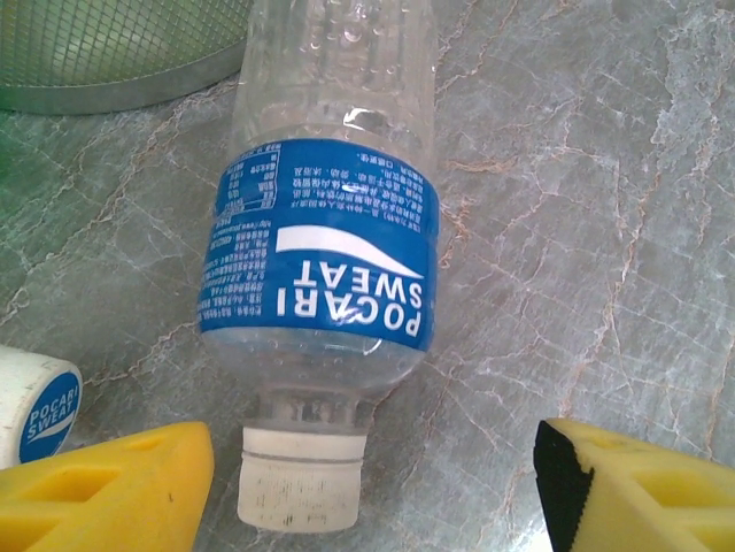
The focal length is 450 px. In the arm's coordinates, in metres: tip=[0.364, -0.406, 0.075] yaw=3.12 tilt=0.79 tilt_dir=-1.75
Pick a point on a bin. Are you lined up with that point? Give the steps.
Bin: pixel (103, 52)
Going straight down, the gripper lands at: (343, 439)
Gap right in the image ≈ -0.082 m
Gap up in the image ≈ 0.119 m
Image right, in the arm's axes = (cos(yaw), sin(yaw)) = (cos(3.12), sin(3.12)) = (-1.000, 0.022)
Image up, in the arm's axes = (-sin(yaw), cos(yaw)) = (-0.022, -1.000)
Move = gap right * image right + gap up * image up = -0.082 * (-1.000, 0.022) + 0.119 * (-0.022, -1.000) = (0.079, -0.121) m
Target = tip + move = (0.364, -0.406) + (0.079, -0.121) = (0.443, -0.527) m
Distance to move = sqrt(0.079^2 + (-0.121)^2) = 0.145 m
Lined up (within 0.02 m)? 0.145 >= 0.02, so no
